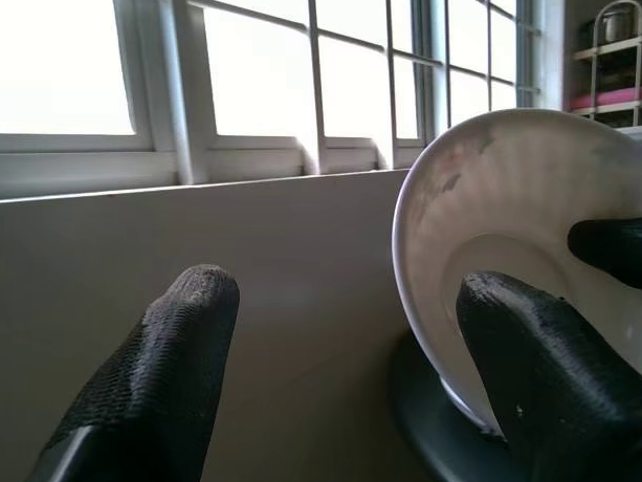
Pixel <192, 426> and pixel <463, 268>: which one is nearer to the camera? Reply in plain English.
Answer: Pixel <192, 426> is nearer the lens.
Which is closer: pixel <429, 235>, pixel <615, 371>? Reply in plain English.
Answer: Pixel <615, 371> is closest.
Please report the distance between the lens and pixel <585, 374>. Reply in plain English.
Answer: Estimated at 0.061 m.
Find the real distance, not the image one, between pixel <565, 310> and pixel <585, 374>. Reply in plain English.
Answer: It comes to 0.014 m.
Guess how far pixel <565, 310> is from the lens. Reply in plain English.
Answer: Looks like 0.073 m.
At what distance from the camera does pixel <534, 100> appear? Reply in plain English.
Answer: Around 1.154 m.
What's the spatial distance between pixel <192, 426> and pixel <534, 100>? Reply in plain English.
Answer: That's roughly 1.311 m.
